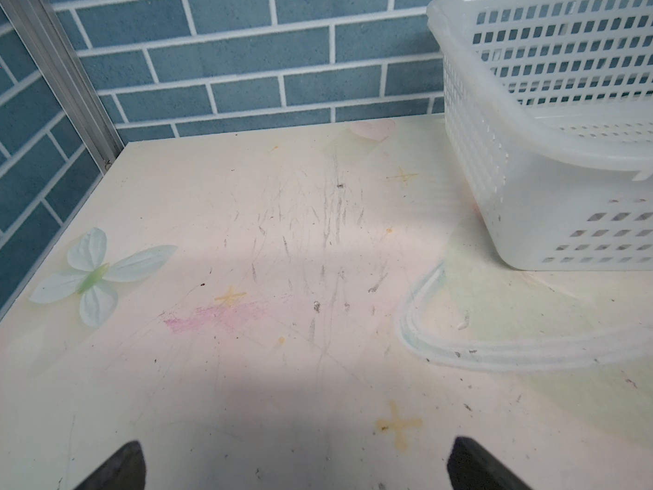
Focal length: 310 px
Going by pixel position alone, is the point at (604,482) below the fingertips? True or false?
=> True.
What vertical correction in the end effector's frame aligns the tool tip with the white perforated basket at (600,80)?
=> 10.8 centimeters up.
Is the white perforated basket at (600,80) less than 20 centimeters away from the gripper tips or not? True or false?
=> False.
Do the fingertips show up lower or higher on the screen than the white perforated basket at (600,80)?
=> Lower.
